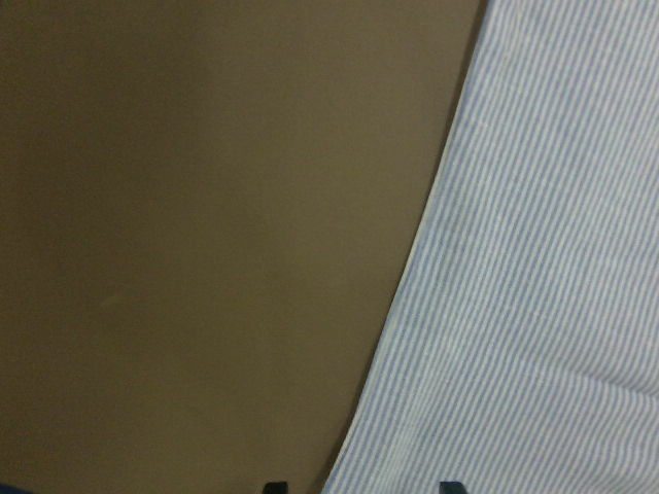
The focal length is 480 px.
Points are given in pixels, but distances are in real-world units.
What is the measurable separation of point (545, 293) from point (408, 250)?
0.046 metres

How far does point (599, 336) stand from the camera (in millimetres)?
157

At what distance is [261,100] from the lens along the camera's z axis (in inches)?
5.94

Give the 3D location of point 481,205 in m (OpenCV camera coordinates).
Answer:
(0.048, -0.014, 0.152)

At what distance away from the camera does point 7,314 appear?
0.503 feet

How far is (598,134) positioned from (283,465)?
0.488 feet

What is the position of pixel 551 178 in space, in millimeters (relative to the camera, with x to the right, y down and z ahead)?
(71, -23, 153)

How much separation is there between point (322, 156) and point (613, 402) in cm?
12.5

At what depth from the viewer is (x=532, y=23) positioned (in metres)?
0.154

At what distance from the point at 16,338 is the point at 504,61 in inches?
7.08

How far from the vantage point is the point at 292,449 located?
158mm

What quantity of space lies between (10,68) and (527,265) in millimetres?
175

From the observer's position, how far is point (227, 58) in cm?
15.0

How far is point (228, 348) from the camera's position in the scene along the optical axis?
0.155 meters

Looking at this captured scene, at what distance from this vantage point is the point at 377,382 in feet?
0.509

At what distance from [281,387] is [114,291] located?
6.2 cm

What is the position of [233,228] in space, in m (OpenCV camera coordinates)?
(-0.031, -0.007, 0.153)

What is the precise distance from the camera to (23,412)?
0.155 meters
